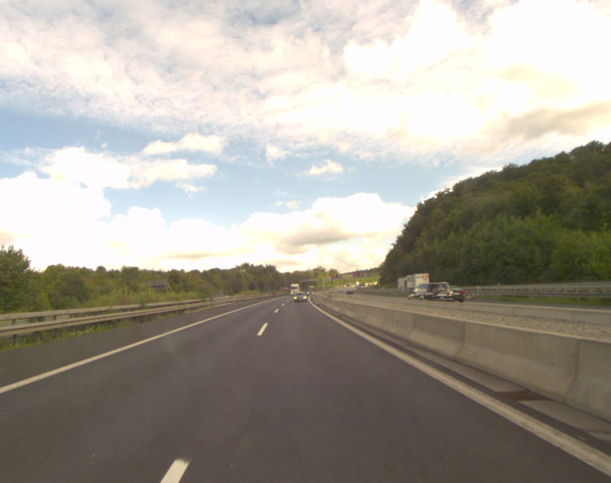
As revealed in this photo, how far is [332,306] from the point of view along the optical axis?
36.6 meters

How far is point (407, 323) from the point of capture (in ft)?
43.1

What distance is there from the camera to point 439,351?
32.8 ft

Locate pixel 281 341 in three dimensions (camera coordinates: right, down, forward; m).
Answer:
(-0.88, 3.38, 13.84)

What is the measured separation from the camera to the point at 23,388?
24.1ft

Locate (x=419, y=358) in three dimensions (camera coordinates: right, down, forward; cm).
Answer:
(267, 285, 1016)

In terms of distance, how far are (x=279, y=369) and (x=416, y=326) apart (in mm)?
4985

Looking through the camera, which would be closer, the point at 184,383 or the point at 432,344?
the point at 184,383

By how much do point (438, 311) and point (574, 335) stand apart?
8088 millimetres

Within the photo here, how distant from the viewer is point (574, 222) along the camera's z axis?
266ft

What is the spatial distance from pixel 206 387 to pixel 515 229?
86.5 m

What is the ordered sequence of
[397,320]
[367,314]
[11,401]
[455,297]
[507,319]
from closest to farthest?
[11,401]
[507,319]
[397,320]
[367,314]
[455,297]

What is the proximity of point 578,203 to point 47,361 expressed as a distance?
9086cm

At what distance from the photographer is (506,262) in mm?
82701

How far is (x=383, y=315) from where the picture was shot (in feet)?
53.6

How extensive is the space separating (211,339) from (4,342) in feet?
25.3

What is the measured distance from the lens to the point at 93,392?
22.9 feet

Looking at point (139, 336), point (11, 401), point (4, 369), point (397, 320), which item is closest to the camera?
point (11, 401)

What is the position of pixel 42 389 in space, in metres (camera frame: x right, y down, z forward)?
(-4.94, 2.77, 7.24)

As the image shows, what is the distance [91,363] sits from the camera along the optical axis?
1005 cm

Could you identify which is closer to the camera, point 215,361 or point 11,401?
point 11,401

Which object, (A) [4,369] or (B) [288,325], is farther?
(B) [288,325]

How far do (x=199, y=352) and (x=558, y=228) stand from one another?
84.9 m
